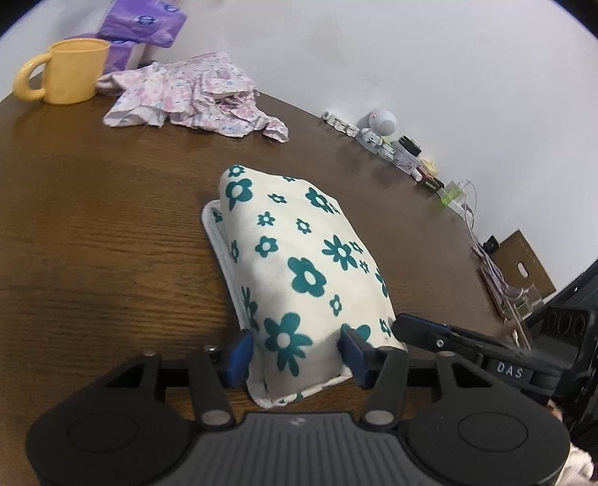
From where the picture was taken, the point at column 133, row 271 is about 16.9 cm away.
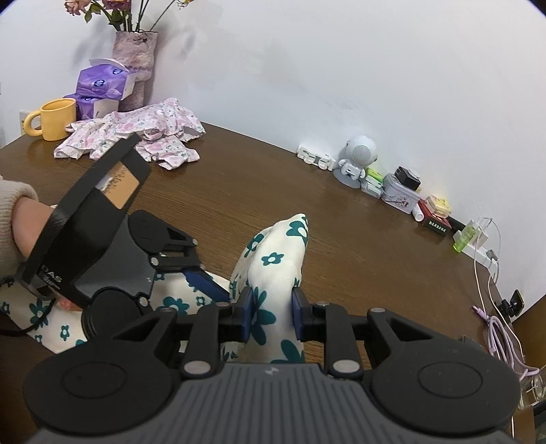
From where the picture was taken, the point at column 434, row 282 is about 45.0 cm away.
